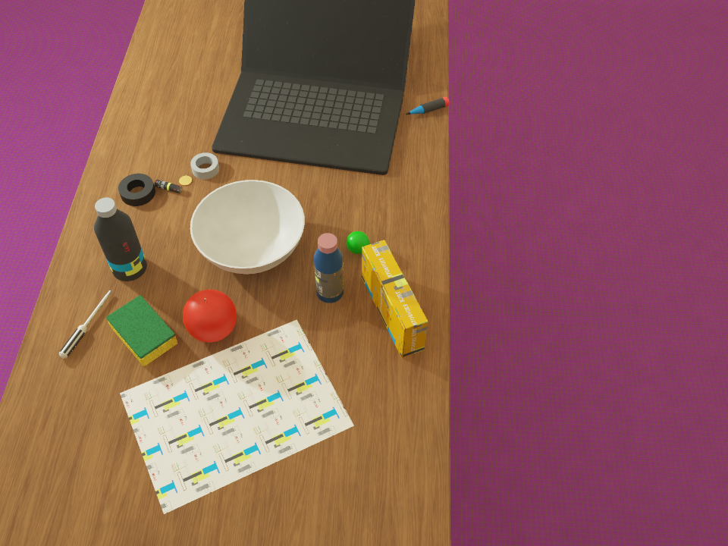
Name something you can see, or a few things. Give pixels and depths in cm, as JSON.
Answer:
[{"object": "bowl", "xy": [247, 226], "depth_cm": 140.0}]

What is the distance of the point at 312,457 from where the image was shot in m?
1.156

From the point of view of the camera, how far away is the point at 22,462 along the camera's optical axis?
1.148 metres

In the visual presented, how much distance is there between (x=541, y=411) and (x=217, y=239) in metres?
1.026

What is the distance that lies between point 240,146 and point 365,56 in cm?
31.8

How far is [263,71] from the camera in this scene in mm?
1625

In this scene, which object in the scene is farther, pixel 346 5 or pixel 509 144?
pixel 509 144

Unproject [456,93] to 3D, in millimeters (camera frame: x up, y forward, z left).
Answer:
(608, 2682, -313)

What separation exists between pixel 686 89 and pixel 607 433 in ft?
4.462

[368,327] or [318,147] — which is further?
[318,147]

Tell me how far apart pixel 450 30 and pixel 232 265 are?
72.48 inches

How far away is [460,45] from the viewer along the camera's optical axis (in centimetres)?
283.1

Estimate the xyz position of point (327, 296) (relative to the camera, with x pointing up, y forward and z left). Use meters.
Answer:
(-0.038, 1.296, 0.059)

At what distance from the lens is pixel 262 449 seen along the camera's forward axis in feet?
3.814

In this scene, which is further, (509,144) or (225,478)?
(509,144)

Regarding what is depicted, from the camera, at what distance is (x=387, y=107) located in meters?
1.571

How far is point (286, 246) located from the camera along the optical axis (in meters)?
1.363

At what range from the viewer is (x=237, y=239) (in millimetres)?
1385
